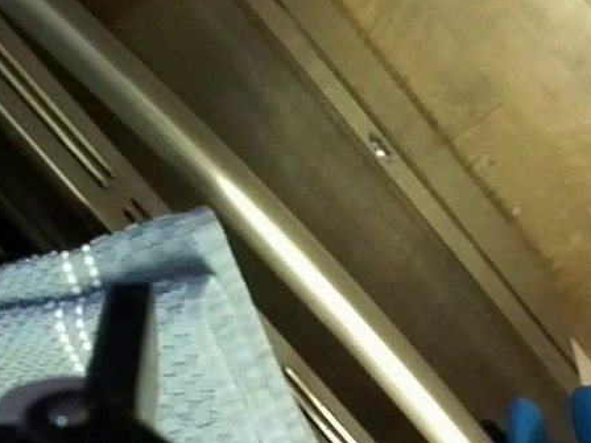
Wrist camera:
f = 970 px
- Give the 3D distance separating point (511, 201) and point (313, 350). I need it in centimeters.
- Approx. 93.7 cm
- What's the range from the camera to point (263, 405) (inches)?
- Approx. 16.3 in
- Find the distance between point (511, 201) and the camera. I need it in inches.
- Approx. 54.7 in
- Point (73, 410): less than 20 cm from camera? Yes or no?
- Yes
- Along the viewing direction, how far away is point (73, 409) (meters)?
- Approx. 0.113 m
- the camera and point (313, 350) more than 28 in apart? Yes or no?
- No
